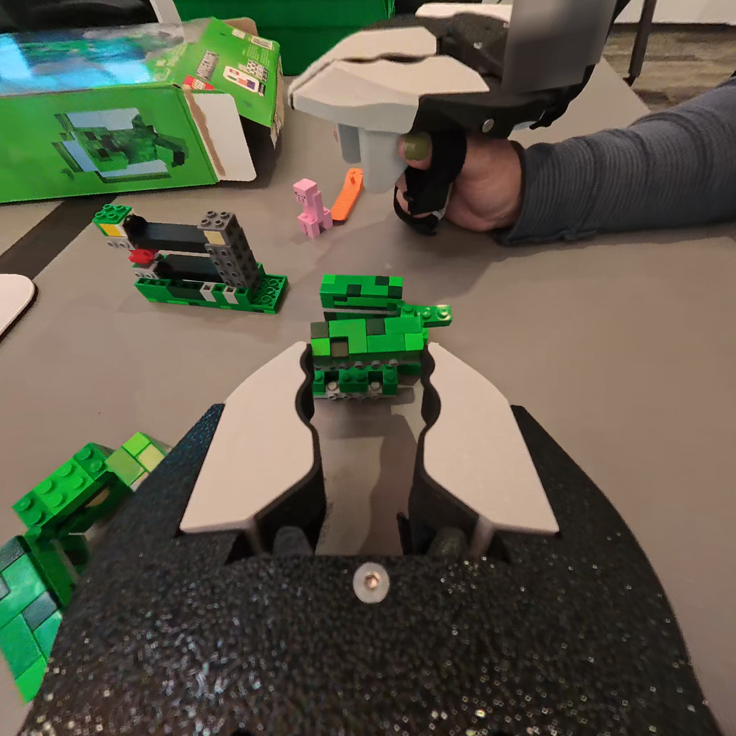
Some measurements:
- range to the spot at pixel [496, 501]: 7 centimeters
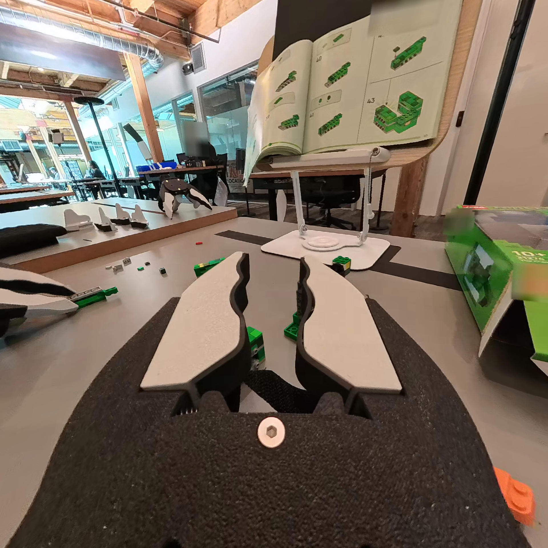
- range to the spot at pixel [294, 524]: 4 centimeters
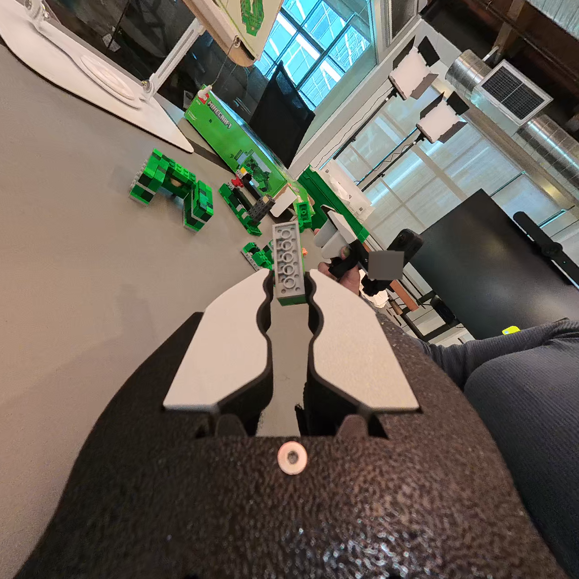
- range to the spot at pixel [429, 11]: 327 centimeters
